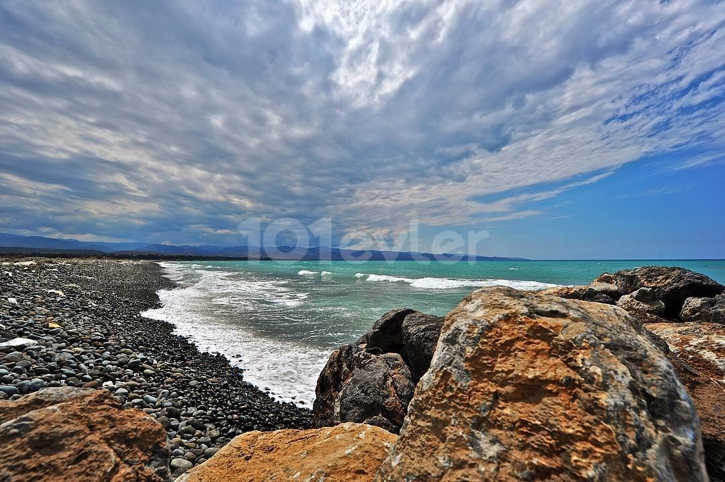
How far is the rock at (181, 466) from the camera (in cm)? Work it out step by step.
Edge pixels: (172, 475), (192, 462)
True size ≈ 33.3 cm
Size in pixels = √((192 − 172)² + (475 − 462)²) = 24 px
Focal length ≈ 320 px
Distance = focal length × true size ÷ size in pixels = 320 × 33.3 ÷ 24 = 444.0 cm
